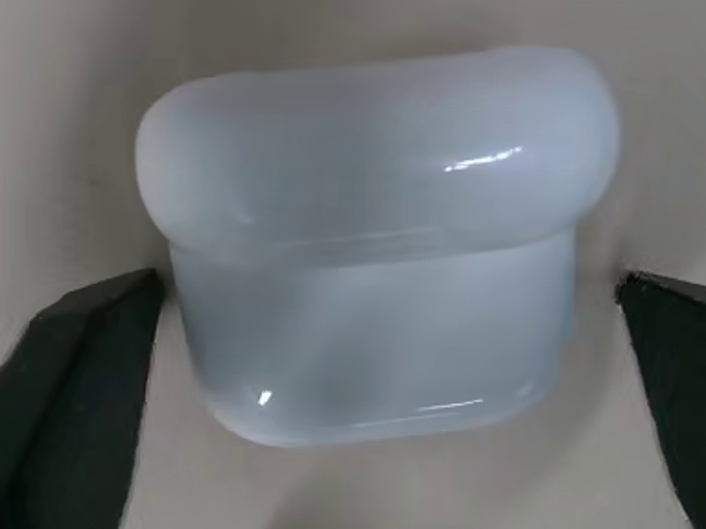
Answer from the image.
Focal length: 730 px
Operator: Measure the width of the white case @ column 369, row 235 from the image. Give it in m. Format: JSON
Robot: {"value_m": 0.05}
